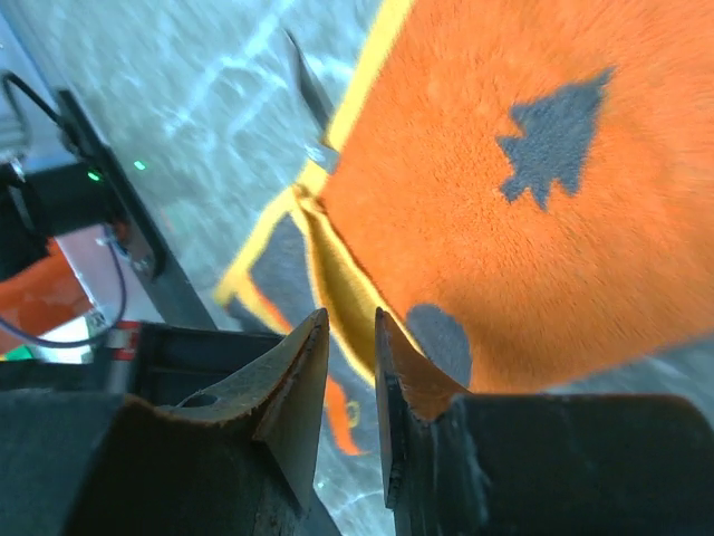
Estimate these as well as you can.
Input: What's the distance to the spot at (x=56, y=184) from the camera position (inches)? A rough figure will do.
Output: The z-distance from the camera to the spot at (x=56, y=184) is 15 inches.
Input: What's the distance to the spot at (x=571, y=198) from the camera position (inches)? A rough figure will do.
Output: The z-distance from the camera to the spot at (x=571, y=198) is 5 inches.
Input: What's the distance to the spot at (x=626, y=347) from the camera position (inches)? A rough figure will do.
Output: The z-distance from the camera to the spot at (x=626, y=347) is 5 inches.
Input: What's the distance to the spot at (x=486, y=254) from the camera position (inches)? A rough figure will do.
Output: The z-distance from the camera to the spot at (x=486, y=254) is 6 inches.
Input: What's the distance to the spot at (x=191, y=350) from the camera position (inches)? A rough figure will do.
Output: The z-distance from the camera to the spot at (x=191, y=350) is 10 inches.
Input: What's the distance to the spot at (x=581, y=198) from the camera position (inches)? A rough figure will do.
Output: The z-distance from the camera to the spot at (x=581, y=198) is 5 inches.
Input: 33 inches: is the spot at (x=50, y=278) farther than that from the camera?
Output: yes
